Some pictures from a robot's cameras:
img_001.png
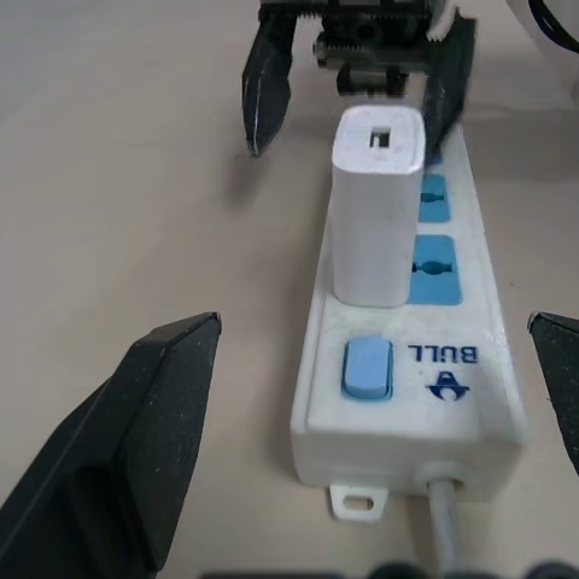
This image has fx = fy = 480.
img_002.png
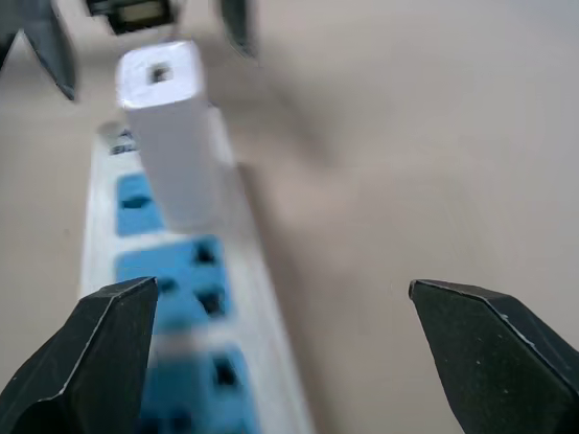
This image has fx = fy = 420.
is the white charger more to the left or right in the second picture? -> left
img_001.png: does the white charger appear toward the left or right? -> right
